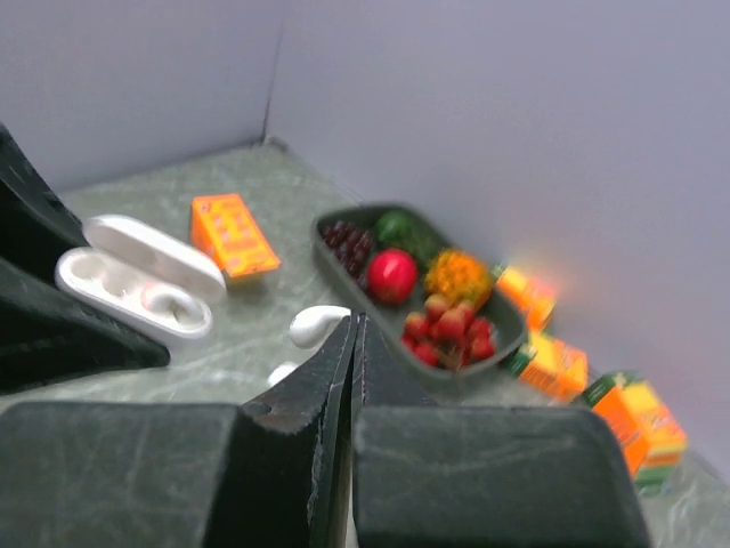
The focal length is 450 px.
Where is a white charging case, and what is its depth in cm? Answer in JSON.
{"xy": [153, 282], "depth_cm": 20.8}
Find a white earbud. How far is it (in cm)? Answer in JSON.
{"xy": [310, 324], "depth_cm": 15.0}
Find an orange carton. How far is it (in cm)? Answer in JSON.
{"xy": [224, 228], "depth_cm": 63.4}
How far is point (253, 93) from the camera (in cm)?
91.4
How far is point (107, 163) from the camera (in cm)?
74.1
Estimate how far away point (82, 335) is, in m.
0.193
